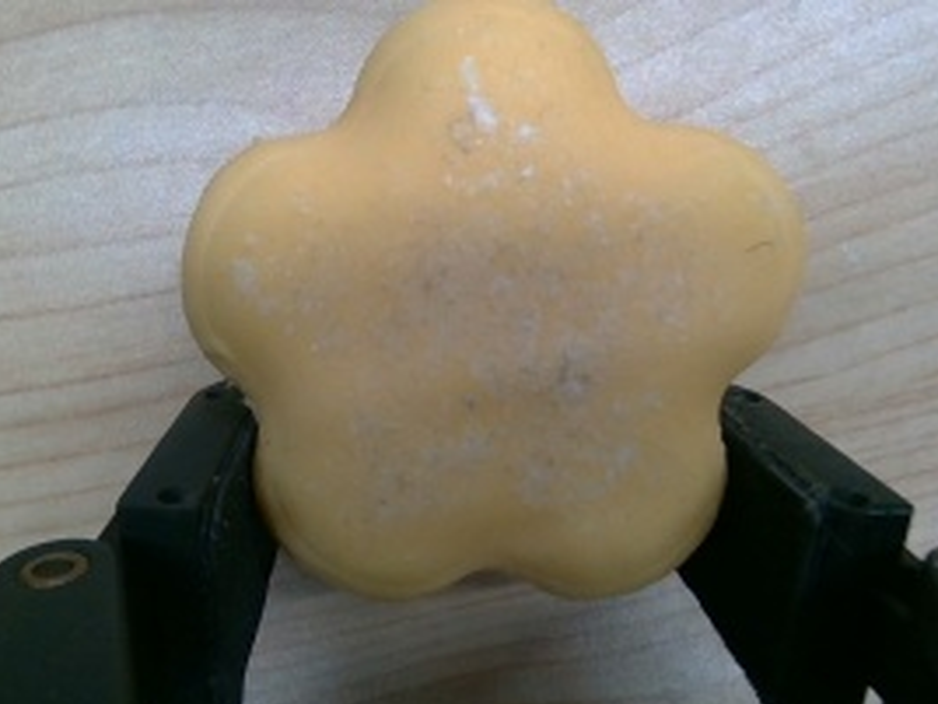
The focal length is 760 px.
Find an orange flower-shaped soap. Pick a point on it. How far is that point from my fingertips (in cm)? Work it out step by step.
Where the fingertips would meet: pixel (464, 464), depth ≈ 11.2 cm
Orange flower-shaped soap: pixel (495, 267), depth ≈ 7.3 cm
Forward = object depth - fingertip depth = 7.3 - 11.2 = -3.9 cm
Right of the fingertips ≈ -0.1 cm
Down from the fingertips ≈ -2.1 cm
Straight-line distance = sqrt(forward^2 + right^2 + down^2) = sqrt((-3.9)^2 + (-0.1)^2 + (-2.1)^2) = 4.4 cm
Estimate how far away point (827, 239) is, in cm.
10.0
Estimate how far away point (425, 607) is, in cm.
11.0
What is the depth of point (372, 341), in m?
0.074
